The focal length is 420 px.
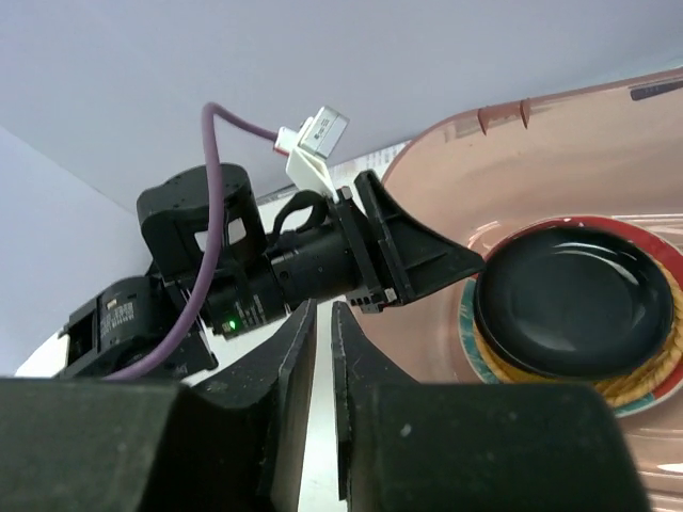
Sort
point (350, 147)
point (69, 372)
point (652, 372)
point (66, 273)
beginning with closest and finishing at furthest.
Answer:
point (69, 372) < point (652, 372) < point (350, 147) < point (66, 273)

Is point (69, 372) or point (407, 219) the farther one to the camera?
point (407, 219)

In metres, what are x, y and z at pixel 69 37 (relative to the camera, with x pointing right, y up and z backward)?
(-0.429, 0.354, -0.651)

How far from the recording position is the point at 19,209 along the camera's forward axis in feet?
2.707

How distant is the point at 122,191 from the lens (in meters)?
0.961

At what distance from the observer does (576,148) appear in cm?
43.3

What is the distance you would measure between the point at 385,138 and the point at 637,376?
54.5cm

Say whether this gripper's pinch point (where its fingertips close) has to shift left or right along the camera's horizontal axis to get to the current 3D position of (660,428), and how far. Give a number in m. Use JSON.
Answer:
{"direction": "right", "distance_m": 0.031}

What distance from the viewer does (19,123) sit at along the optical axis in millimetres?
818

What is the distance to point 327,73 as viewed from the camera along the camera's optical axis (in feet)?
2.138

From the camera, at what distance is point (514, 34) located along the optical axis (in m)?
0.564

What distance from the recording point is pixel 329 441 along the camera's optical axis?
50.7 cm

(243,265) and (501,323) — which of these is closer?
(243,265)

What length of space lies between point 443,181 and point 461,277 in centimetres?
20.6

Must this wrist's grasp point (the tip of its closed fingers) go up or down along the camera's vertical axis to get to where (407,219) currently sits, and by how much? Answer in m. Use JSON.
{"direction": "up", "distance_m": 0.048}

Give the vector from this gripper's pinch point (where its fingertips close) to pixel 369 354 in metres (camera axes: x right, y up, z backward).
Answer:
(0.013, -0.004, 0.055)

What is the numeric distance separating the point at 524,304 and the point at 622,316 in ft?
0.257

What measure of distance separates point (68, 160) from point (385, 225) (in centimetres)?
89.0

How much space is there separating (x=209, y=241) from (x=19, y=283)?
79.4cm

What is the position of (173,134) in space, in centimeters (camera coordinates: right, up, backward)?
(-32.3, 24.5, -79.8)

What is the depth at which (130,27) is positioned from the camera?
62.5 centimetres

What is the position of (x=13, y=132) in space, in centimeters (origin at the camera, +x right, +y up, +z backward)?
(-66.8, 26.4, -84.1)

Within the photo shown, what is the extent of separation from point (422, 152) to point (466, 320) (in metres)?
0.190

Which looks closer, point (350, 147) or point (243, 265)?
point (243, 265)

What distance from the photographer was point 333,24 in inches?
23.07

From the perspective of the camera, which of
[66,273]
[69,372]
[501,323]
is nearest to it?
[69,372]

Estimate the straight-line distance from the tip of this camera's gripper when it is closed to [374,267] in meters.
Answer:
0.144
